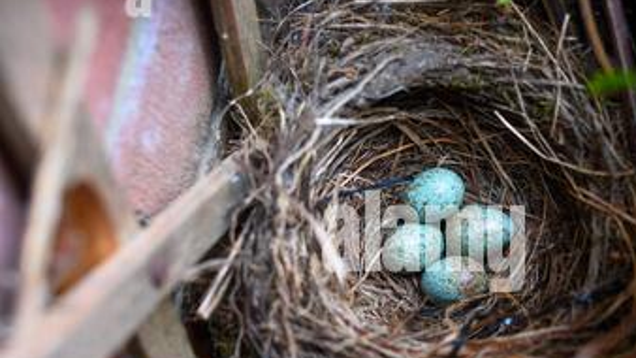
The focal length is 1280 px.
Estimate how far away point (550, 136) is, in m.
0.54
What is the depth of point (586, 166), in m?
0.53
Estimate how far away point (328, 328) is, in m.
0.48
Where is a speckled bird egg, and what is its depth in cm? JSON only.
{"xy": [454, 279], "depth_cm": 58.2}
